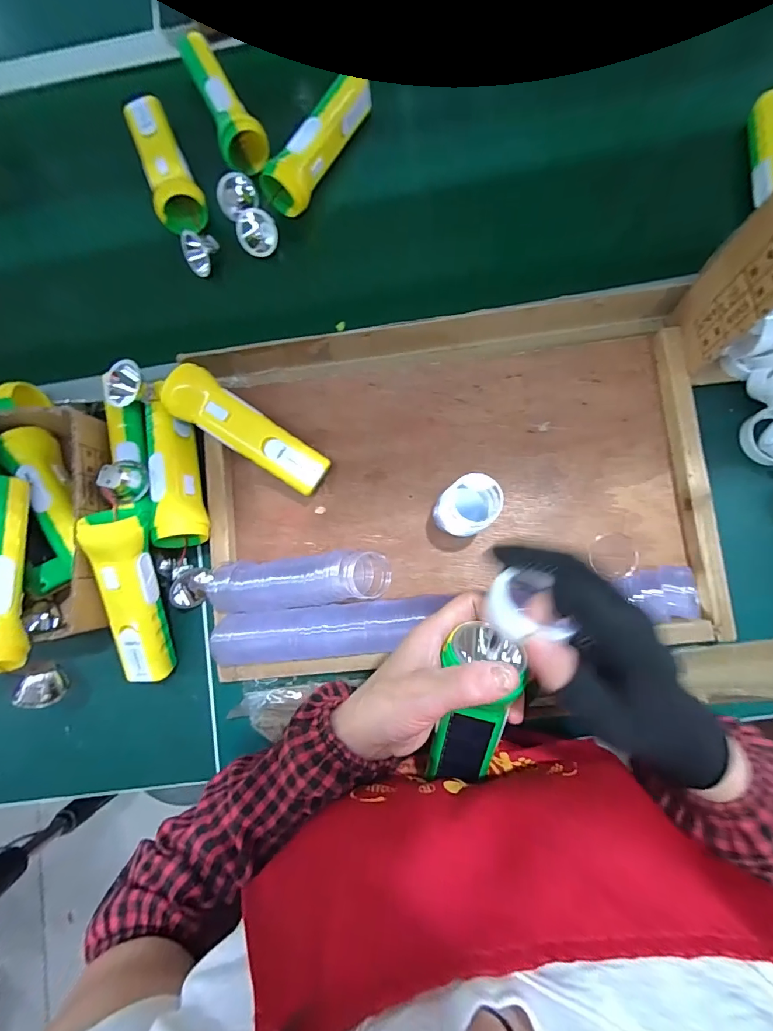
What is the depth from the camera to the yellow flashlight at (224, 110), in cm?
47.6
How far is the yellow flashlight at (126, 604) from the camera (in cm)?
39.5
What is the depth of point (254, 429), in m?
0.383
